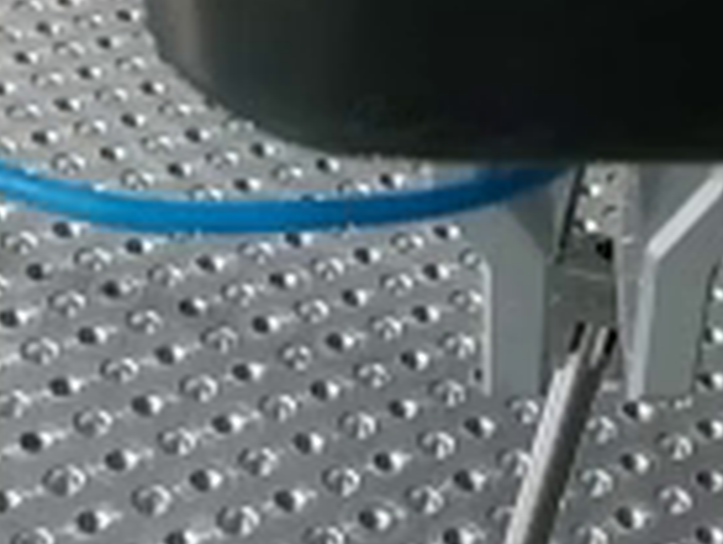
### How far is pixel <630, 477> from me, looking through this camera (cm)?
39.4 centimeters

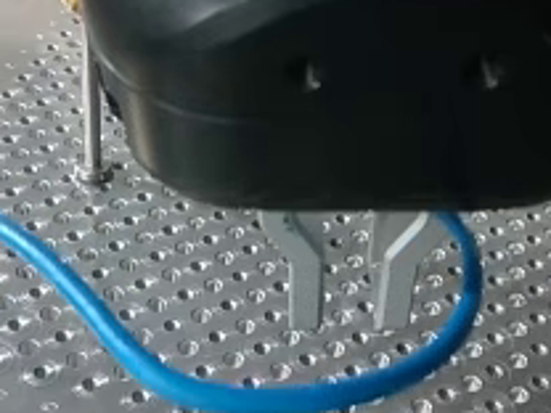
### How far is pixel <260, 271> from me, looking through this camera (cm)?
38.0 centimeters

